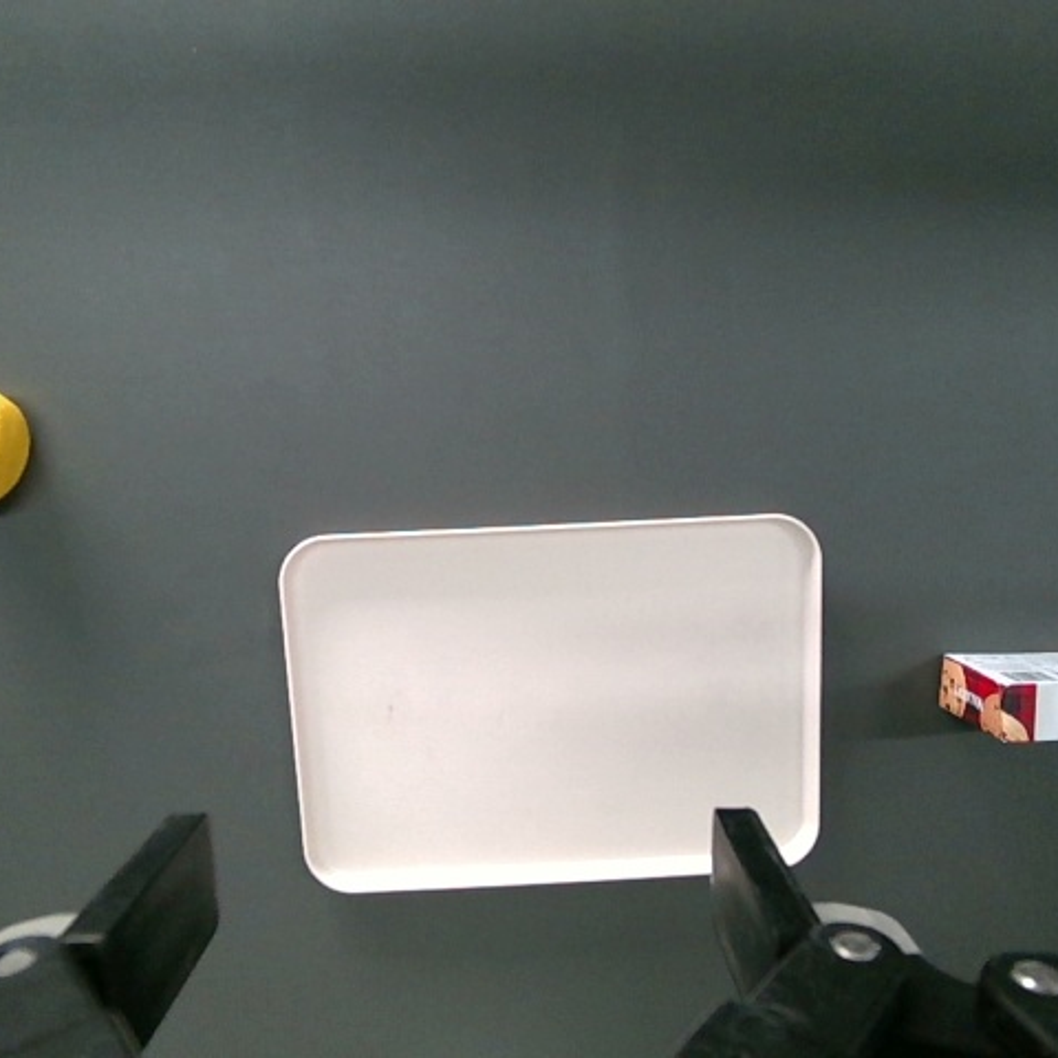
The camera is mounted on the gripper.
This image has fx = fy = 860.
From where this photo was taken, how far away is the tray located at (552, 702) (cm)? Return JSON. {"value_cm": 59.7}
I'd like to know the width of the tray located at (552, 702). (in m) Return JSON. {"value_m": 0.261}
